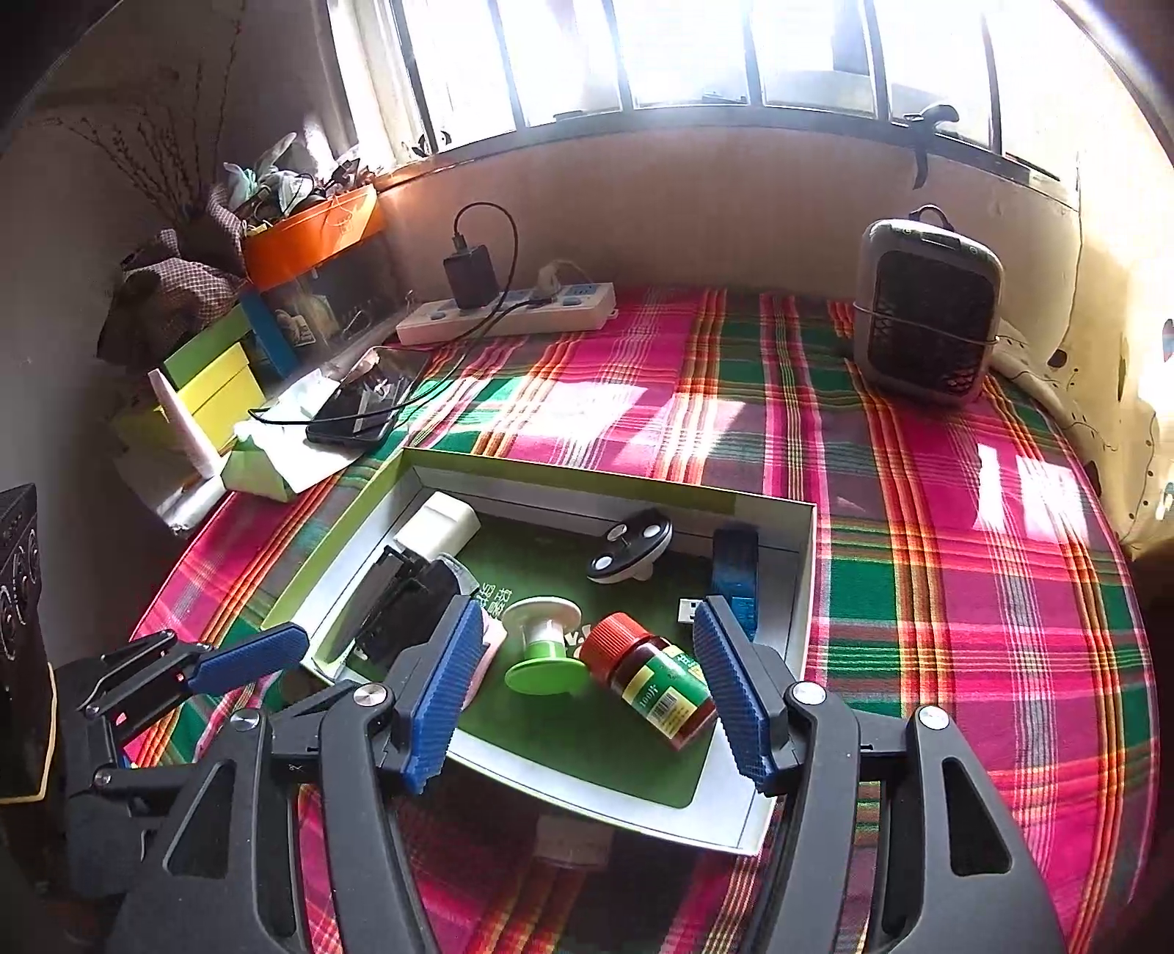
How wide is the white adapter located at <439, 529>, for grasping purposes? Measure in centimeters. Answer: I'd put it at 3.9 centimeters.
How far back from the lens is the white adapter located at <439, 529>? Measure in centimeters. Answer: Approximately 23.4 centimeters.
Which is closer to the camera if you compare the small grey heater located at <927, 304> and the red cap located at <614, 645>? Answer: the red cap
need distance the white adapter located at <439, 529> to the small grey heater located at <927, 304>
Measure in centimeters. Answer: About 35.3 centimeters.
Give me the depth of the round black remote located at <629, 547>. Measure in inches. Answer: That's 8.0 inches.
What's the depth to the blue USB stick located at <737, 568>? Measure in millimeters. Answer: 189 millimeters or so.
